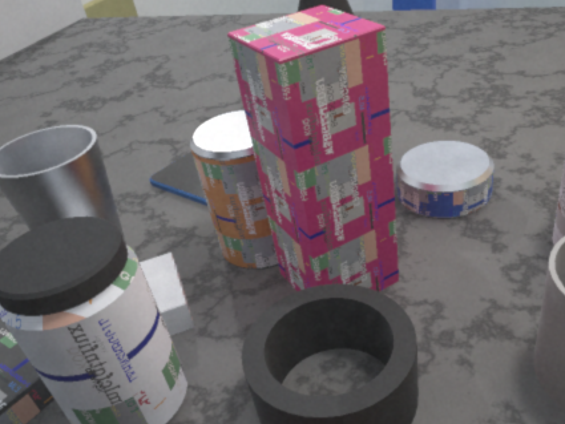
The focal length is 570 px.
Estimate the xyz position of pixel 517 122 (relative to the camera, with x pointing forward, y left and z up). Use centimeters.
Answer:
(60.1, -25.6, 9.6)

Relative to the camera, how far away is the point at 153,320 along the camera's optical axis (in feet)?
1.078

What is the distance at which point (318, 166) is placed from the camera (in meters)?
0.342

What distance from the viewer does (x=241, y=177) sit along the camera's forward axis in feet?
1.361

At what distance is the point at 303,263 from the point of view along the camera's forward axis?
0.395 metres

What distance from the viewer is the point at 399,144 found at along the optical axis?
0.604m

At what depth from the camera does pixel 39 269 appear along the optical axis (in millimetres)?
296

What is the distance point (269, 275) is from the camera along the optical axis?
45.9 cm

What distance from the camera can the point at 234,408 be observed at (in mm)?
356

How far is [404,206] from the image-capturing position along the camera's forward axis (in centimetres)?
50.0

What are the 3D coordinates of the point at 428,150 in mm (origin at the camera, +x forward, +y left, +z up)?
(513, -135, 56)
